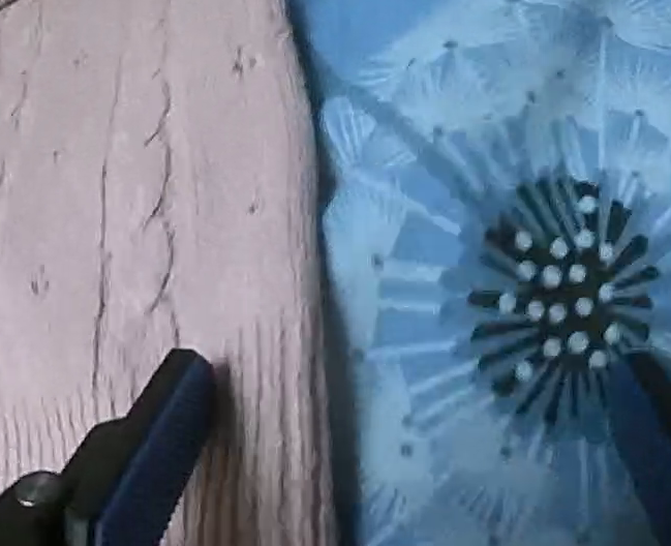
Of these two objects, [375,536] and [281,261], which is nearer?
[375,536]

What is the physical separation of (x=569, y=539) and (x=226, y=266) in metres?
0.096

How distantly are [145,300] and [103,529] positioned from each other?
87mm

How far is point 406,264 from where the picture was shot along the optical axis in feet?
0.475

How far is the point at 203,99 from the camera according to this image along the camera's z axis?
6.87 inches

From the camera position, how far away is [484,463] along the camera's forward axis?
0.123 m

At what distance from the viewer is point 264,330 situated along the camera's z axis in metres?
0.139

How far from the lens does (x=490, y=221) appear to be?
142mm

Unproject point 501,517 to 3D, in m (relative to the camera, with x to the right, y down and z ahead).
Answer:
(0.031, 0.049, 0.117)

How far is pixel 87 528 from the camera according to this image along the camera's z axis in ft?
0.242

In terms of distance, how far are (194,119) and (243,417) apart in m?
0.086

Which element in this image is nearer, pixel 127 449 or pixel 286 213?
pixel 127 449

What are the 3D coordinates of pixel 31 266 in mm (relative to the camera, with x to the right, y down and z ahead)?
(-92, 0, 177)

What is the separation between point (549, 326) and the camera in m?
0.129

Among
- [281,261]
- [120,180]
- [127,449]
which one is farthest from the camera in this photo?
[120,180]

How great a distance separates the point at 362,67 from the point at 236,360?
9.0 centimetres

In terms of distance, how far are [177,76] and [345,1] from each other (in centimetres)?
5.8

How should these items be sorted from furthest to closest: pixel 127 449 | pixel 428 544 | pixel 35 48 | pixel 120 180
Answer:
pixel 35 48
pixel 120 180
pixel 428 544
pixel 127 449

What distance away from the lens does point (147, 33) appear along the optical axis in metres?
0.204

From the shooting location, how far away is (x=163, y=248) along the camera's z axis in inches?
6.27

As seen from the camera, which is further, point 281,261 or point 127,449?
point 281,261

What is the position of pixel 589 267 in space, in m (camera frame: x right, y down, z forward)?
(0.055, 0.000, 0.130)

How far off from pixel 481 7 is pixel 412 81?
0.108ft
